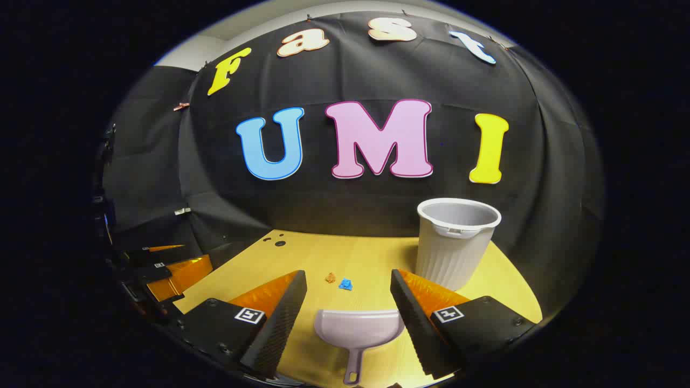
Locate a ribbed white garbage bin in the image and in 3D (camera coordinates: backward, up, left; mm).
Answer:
(454, 241), at (-302, -104, -229)

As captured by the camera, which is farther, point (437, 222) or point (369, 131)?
point (369, 131)

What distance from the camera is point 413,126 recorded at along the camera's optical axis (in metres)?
0.510

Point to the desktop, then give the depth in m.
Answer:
(372, 253), 0.620 m

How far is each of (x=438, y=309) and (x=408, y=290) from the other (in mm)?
33

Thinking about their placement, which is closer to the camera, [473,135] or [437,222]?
[437,222]

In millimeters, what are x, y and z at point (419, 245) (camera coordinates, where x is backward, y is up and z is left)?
(-421, -145, -199)

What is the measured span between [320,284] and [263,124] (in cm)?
70.5

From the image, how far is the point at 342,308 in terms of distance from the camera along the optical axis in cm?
36.3

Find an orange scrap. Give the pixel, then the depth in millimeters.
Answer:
(330, 277), 479 millimeters

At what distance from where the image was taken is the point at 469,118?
439 millimetres

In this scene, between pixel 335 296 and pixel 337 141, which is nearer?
pixel 335 296

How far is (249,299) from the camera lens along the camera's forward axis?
0.272 feet

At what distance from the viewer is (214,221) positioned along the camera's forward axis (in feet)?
2.307

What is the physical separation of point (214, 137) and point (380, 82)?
0.830 meters

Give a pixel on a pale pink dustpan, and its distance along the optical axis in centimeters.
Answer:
[358,328], 28.5 centimeters

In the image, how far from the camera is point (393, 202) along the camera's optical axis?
2.125ft

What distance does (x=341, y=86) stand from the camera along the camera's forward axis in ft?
1.621

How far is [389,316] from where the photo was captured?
1.023ft

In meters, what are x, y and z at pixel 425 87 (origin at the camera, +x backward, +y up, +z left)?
(-0.437, 0.441, -0.277)

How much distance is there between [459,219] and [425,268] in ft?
0.690
